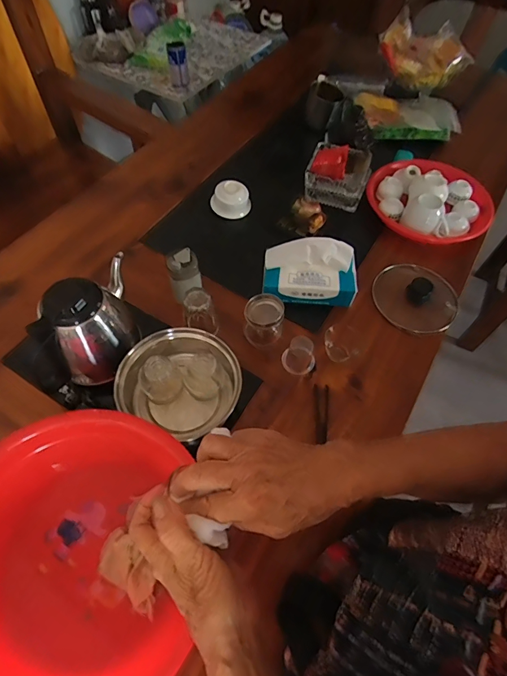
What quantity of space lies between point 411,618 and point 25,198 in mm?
1556

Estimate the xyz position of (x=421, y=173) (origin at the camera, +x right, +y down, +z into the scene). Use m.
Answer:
(0.357, -0.350, 0.834)

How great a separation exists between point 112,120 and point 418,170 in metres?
0.893

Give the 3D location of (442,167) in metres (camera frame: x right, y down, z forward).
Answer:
(0.406, -0.366, 0.843)

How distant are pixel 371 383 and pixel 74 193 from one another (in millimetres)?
1341

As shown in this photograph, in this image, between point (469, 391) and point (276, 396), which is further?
point (469, 391)

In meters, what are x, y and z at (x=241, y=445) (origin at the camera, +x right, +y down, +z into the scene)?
(-0.010, 0.089, 0.324)

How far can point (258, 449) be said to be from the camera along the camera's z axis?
319 millimetres

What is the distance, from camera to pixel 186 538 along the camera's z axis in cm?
28.4

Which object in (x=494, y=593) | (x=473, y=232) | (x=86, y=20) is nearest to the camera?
(x=494, y=593)

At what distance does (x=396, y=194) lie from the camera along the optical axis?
0.818m

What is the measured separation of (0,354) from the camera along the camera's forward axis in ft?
2.111

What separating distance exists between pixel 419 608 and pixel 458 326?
5.339 ft

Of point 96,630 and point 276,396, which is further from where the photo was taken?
point 276,396

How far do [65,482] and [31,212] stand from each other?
3.920 ft

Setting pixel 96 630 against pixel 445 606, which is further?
pixel 96 630

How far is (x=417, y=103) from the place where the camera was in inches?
39.30

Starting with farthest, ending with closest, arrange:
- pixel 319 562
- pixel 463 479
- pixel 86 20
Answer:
pixel 86 20
pixel 319 562
pixel 463 479

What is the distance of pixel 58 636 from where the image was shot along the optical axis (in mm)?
431

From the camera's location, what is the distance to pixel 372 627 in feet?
0.965

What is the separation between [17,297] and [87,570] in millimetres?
459

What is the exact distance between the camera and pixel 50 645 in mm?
424

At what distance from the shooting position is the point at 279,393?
0.610 metres
